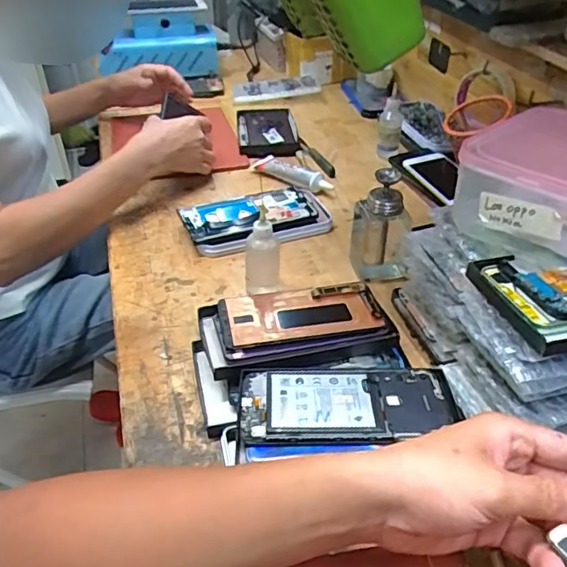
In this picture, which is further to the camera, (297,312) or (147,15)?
(147,15)

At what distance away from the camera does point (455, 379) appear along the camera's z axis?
1.491 ft

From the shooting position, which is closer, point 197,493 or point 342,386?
point 197,493

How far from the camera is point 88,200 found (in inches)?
23.42

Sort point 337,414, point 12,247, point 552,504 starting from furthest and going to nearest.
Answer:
point 12,247, point 337,414, point 552,504

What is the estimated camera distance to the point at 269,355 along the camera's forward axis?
0.475 meters

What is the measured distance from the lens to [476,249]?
441 millimetres

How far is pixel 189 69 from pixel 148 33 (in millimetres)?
97

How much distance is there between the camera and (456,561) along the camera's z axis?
0.362 metres

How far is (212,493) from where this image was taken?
32.6 cm

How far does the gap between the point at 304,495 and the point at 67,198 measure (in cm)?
42.5

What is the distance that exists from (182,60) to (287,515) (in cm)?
88.0

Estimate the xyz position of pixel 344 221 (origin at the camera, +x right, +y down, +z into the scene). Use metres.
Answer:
(0.079, -0.080, 0.697)

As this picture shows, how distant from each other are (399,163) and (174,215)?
12.88 inches

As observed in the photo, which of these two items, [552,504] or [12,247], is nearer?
[552,504]

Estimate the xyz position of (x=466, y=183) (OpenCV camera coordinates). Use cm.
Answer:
(14.7, -8.0, 43.1)

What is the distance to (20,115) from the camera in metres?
0.705

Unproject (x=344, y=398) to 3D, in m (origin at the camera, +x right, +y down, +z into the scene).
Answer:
(0.049, 0.092, 0.429)

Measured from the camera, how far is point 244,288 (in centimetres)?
58.9

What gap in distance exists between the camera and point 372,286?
0.604 m

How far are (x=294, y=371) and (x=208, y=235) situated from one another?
24.3 cm

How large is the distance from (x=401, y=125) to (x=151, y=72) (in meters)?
0.388

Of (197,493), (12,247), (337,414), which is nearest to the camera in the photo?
(197,493)
